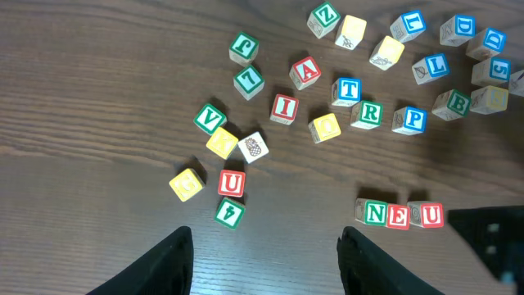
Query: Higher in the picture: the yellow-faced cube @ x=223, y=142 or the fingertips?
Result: The yellow-faced cube @ x=223, y=142
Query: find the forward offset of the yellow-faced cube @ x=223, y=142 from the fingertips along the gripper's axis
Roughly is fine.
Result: 9 in
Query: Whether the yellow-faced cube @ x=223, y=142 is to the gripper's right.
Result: No
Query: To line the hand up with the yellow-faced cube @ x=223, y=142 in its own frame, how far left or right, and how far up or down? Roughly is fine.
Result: Left by 2 in, then down by 3 in
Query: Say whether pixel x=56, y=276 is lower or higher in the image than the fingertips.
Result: Lower
